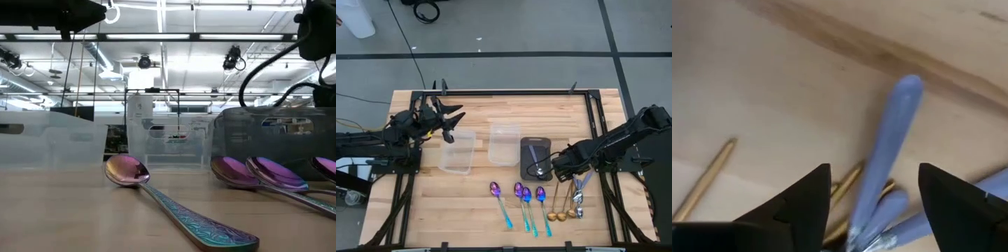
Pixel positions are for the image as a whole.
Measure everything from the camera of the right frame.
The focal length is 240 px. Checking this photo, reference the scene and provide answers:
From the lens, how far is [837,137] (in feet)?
0.40

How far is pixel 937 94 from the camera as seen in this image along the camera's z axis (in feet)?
0.36

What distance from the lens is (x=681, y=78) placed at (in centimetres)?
10.9

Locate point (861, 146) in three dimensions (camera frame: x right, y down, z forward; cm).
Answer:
(1.1, 1.0, 12.3)

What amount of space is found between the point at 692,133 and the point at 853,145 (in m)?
0.08

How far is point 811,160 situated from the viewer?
0.13 metres

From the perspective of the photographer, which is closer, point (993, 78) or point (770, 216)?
point (770, 216)

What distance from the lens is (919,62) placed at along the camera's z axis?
103mm

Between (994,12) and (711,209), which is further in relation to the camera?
(711,209)

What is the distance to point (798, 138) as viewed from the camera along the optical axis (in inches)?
4.79

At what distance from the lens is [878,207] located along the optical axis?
0.14 metres

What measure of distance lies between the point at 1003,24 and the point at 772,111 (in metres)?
0.11

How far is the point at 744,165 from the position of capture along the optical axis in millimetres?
130

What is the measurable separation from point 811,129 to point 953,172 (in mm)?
81

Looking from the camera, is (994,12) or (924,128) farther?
(924,128)

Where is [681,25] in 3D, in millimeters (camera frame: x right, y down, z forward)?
(-62, -40, 99)

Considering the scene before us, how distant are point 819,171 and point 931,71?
6.4 centimetres

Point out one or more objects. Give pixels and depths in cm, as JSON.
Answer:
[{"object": "silver spoon handles", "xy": [873, 196], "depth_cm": 12.9}]
